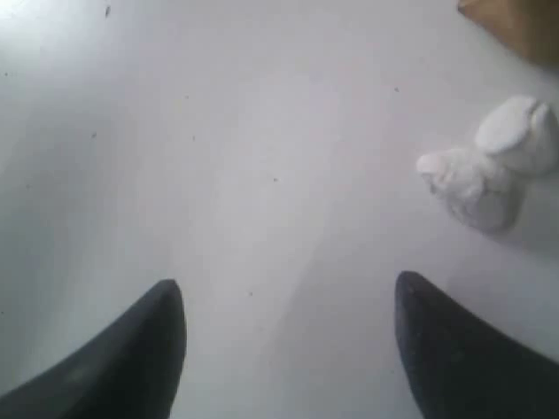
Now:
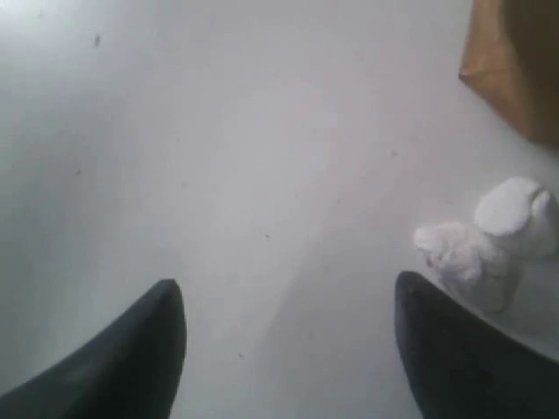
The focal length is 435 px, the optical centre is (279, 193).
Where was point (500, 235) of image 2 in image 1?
[500, 150]
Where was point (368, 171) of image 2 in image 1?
[372, 106]
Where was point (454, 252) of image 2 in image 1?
[456, 172]
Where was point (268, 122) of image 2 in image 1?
[275, 68]
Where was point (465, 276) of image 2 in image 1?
[467, 194]
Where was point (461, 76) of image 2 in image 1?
[459, 8]
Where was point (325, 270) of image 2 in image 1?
[333, 202]
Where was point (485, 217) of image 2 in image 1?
[486, 137]
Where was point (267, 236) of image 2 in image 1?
[277, 175]
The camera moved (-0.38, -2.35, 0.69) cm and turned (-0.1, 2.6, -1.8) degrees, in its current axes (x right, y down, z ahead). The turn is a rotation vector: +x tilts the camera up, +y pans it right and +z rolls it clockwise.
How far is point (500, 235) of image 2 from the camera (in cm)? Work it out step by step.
In image 1: (500, 150)
Lens distortion: small
With the camera's turn undone = (500, 150) rotated by (0.1, -2.6, 1.8) degrees = (477, 157)
Disparity in y = 157 - 235 = -78 px
Pixels from centre = 157 - 193 = -36 px
Depth = (focal length * move down - pixels from centre * move ahead) / disparity = (435 * (-2.35) - (-36) * 0.69) / (-78) = (-1022.25 - (-24.84)) / (-78) = -997.41 / (-78) = 12.8 cm
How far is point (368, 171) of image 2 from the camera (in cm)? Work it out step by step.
In image 1: (372, 106)
Lens distortion: small
With the camera's turn undone = (372, 106) rotated by (0.1, -2.6, 1.8) degrees = (354, 109)
Disparity in y = 109 - 171 = -62 px
Pixels from centre = 109 - 193 = -84 px
Depth = (focal length * move down - pixels from centre * move ahead) / disparity = (435 * (-2.35) - (-84) * 0.69) / (-62) = (-1022.25 - (-57.96)) / (-62) = -964.29 / (-62) = 15.6 cm
